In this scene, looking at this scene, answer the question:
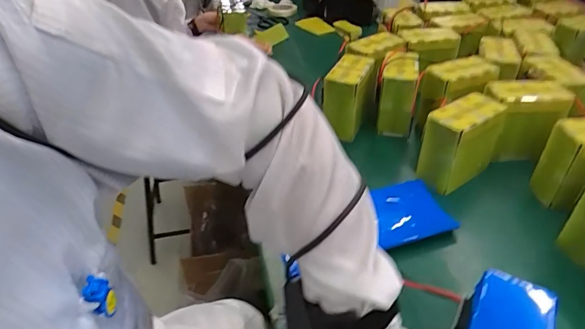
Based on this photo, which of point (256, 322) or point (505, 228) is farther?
point (505, 228)

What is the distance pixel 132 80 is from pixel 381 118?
70.0 cm

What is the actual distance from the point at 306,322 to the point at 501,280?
221mm

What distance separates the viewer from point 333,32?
4.534ft

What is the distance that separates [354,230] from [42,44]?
0.822ft

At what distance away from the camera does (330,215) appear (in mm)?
330

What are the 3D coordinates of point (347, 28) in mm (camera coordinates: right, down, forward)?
(189, -467, 1376)

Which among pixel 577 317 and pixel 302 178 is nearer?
pixel 302 178

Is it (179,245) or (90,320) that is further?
(179,245)

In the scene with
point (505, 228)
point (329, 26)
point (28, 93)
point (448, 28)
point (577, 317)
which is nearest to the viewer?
point (28, 93)

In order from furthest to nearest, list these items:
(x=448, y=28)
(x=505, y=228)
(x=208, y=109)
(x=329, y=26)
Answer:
(x=329, y=26)
(x=448, y=28)
(x=505, y=228)
(x=208, y=109)

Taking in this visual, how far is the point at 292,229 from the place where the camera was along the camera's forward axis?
33.9 cm

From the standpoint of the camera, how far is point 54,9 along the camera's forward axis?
231 millimetres

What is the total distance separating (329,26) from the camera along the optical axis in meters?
1.390

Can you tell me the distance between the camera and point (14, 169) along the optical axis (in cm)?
20.7

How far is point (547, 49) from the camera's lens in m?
0.914

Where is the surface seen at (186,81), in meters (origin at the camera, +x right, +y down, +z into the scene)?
(-0.070, -0.055, 0.266)

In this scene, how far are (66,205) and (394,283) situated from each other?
252mm

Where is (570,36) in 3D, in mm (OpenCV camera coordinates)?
(744, -345, 1078)

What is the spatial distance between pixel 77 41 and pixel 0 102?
0.053 metres

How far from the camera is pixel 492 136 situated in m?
0.780

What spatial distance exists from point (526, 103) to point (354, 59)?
0.352 m

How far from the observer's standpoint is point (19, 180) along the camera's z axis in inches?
8.23
